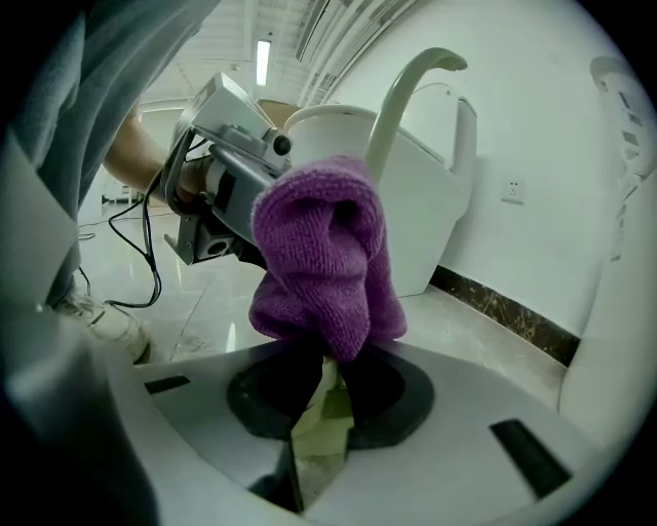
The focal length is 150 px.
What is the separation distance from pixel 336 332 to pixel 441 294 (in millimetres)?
647

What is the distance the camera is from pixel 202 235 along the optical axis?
11.3cm

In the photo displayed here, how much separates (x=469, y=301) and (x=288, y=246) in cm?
67.8

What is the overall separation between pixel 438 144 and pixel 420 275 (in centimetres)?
41.3

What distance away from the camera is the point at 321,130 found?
243 mm

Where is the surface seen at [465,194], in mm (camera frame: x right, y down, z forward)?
(423, -200, 377)

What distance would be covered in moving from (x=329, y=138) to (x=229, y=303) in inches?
14.54

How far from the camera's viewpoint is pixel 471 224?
18.13 inches

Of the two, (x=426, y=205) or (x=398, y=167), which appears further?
(x=426, y=205)

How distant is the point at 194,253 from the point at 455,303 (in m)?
0.692

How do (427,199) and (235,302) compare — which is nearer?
(235,302)

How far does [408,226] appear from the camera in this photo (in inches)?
13.79

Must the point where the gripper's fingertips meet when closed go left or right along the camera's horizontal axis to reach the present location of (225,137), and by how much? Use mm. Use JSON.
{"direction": "left", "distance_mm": 80}

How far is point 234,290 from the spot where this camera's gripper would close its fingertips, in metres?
0.296

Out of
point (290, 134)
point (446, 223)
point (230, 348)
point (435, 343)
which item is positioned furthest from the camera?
point (446, 223)

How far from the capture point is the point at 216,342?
17.7cm

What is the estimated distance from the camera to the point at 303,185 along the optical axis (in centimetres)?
5.4

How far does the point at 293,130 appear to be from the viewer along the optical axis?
11.15 inches

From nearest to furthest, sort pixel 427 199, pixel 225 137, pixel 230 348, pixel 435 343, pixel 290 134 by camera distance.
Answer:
pixel 225 137 < pixel 230 348 < pixel 435 343 < pixel 290 134 < pixel 427 199

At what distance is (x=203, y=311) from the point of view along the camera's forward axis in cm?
22.5

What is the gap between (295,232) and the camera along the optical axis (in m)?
0.060

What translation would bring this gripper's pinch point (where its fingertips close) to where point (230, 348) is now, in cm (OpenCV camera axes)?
(-13.3, 7.4, 7.0)

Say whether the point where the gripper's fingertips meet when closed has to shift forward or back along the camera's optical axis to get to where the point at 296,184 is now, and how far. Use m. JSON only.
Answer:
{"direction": "back", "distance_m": 0.053}

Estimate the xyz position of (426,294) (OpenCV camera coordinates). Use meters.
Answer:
(0.347, 0.132, 0.505)

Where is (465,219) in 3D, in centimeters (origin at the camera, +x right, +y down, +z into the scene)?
(52.3, -15.1, 48.2)

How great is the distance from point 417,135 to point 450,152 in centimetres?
17.9

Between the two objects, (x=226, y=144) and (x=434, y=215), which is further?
(x=434, y=215)
